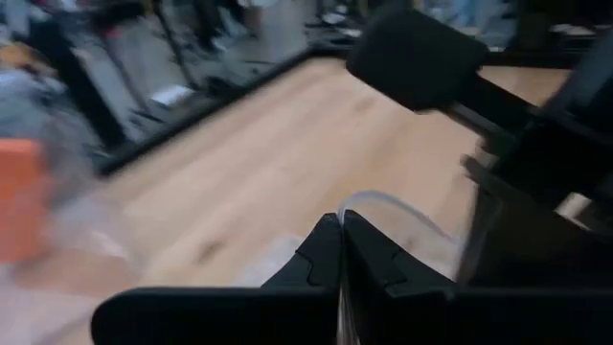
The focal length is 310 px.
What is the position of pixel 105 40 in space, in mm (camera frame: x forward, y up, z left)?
(2418, 1060, 1598)

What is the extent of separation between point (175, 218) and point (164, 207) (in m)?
0.03

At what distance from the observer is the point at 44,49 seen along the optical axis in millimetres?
1411

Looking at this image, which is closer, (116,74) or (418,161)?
(418,161)

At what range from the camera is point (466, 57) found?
0.09 metres

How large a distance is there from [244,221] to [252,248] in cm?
3.5

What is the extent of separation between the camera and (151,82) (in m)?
2.91

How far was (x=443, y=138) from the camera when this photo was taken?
13.16 inches

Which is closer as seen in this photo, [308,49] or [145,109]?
[308,49]

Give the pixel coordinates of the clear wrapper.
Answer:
[376,199]

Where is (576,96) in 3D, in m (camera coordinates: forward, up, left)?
(0.092, 0.024, -0.080)

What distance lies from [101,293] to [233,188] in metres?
0.14

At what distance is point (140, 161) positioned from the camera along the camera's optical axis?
1.341 feet

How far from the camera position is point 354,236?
0.09 metres

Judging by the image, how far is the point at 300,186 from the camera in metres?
0.31

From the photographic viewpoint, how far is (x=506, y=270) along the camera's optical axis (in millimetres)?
109

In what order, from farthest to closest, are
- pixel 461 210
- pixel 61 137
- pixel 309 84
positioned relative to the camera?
1. pixel 309 84
2. pixel 61 137
3. pixel 461 210

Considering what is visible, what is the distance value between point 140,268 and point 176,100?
2.84 m
